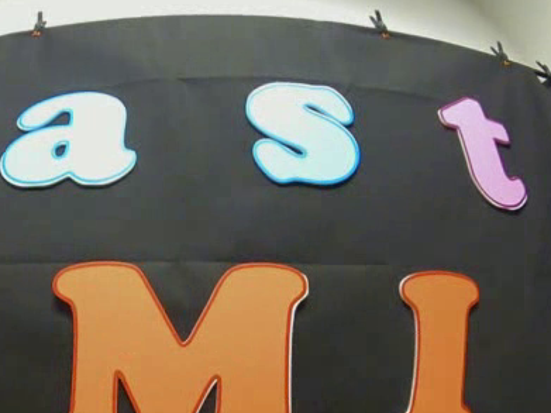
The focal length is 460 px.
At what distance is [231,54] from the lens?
83.2 cm

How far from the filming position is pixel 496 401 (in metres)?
0.679

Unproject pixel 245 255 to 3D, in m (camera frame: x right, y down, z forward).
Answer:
(-0.044, 0.083, 0.661)

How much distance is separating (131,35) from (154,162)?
345 mm

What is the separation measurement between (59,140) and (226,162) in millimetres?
278

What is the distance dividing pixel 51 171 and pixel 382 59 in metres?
0.725

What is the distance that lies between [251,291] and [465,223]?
443 millimetres

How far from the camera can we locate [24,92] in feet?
2.357

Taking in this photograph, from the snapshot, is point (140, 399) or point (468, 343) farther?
point (468, 343)

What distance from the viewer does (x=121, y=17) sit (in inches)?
34.41

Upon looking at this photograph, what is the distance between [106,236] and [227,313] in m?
0.222

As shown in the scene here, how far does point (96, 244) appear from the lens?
618 mm

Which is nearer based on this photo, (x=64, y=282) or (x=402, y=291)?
(x=64, y=282)

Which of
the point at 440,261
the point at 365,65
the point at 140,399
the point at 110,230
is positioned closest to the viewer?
the point at 140,399

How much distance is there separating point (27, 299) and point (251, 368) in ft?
1.144

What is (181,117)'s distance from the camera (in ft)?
2.448

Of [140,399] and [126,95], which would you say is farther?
[126,95]

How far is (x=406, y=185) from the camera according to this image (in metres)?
0.788

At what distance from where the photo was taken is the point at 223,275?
0.637m

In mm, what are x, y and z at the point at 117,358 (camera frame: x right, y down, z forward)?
(-213, 236, 550)

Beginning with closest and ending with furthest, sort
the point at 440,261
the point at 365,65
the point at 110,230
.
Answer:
the point at 110,230
the point at 440,261
the point at 365,65

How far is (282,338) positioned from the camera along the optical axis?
619 mm

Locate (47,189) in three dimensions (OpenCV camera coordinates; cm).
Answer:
(-35.0, -4.3, 63.9)
